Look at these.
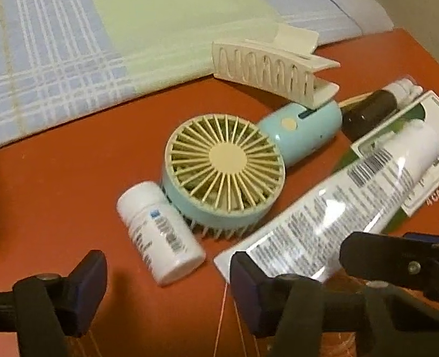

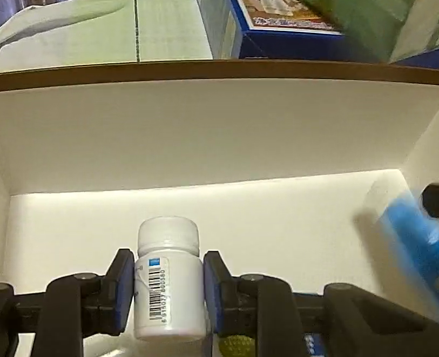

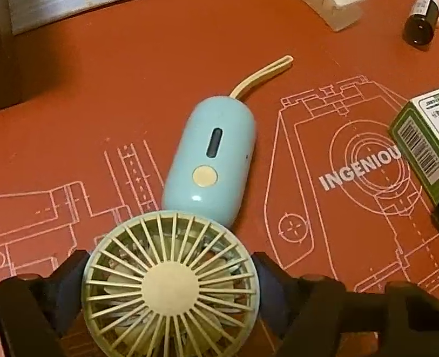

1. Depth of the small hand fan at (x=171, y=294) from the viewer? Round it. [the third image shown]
0.13 m.
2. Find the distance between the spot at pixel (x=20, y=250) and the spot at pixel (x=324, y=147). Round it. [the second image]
0.23 m.
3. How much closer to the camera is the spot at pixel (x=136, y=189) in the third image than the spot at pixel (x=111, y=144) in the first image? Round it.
0.05 m.
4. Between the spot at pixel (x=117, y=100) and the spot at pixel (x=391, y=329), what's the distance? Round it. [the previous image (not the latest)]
0.19 m.
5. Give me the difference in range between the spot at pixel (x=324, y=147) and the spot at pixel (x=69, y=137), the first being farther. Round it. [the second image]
0.06 m.
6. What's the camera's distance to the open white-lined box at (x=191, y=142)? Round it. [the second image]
0.26 m.
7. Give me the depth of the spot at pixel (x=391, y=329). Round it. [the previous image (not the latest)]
0.08 m.
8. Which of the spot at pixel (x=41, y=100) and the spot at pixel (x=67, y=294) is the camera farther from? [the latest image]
The spot at pixel (x=41, y=100).
